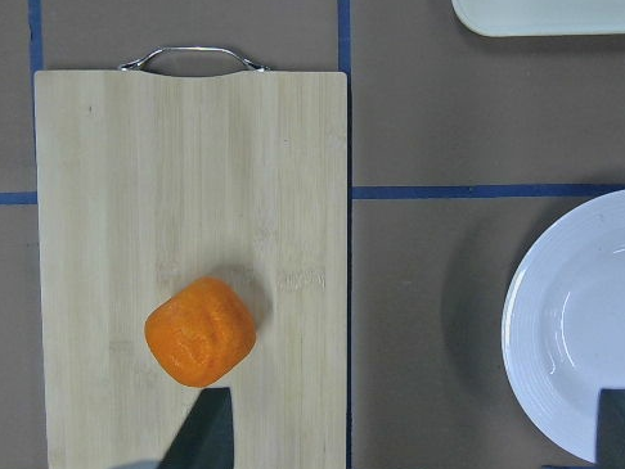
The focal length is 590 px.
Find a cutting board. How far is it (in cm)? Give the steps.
Pixel: (175, 180)
Endpoints: (41, 277), (346, 277)
Size in the image = 346 - 41 = 305 px
Physical size: about 24.3 cm
Distance = focal length * physical size / size in the image = 590 * 24.3 / 305 = 47.0 cm
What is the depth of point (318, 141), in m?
0.47
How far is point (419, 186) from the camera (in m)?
0.48
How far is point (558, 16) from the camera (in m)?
0.47
